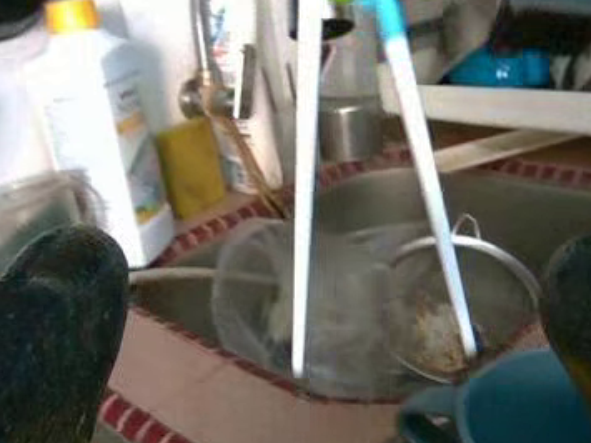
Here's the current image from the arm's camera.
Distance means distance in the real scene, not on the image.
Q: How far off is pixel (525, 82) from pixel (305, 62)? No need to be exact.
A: 24 inches
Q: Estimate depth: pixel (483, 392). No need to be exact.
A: 9 inches
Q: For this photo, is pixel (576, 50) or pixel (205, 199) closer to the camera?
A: Pixel (576, 50)
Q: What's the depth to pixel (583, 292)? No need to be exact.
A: 4 inches
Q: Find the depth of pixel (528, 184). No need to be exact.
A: 27 inches
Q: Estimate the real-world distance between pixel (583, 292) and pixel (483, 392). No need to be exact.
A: 6 inches
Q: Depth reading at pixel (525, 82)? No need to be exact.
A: 31 inches
